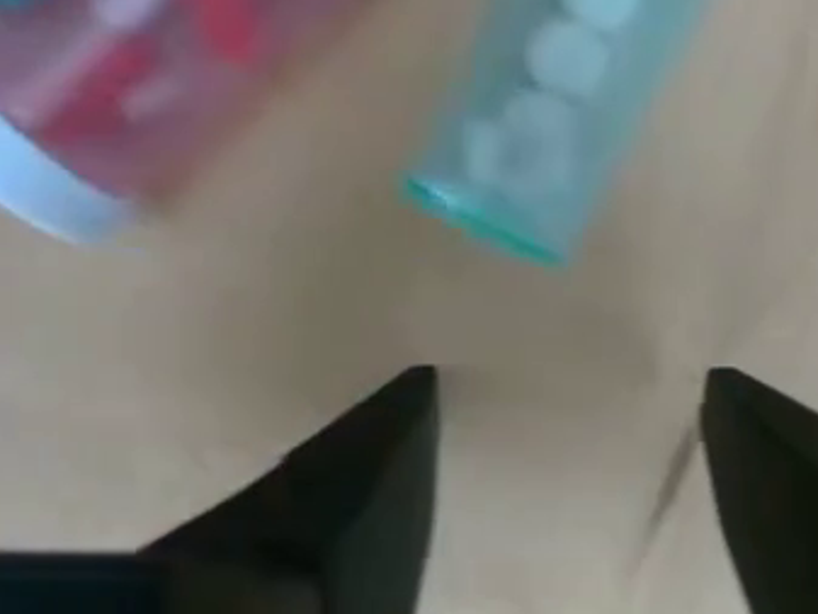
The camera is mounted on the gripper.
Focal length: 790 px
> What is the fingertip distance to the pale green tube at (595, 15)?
approximately 2 inches
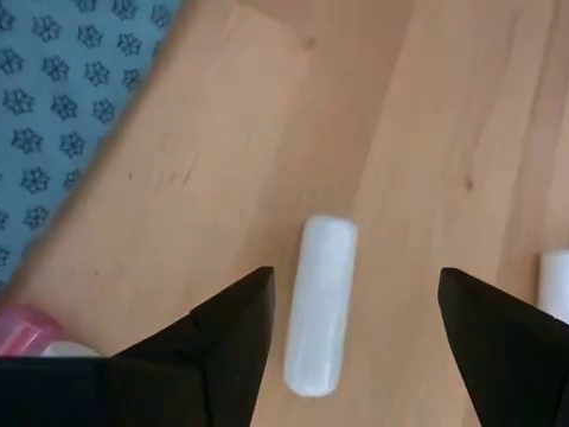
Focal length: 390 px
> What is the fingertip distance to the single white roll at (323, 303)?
approximately 3 inches
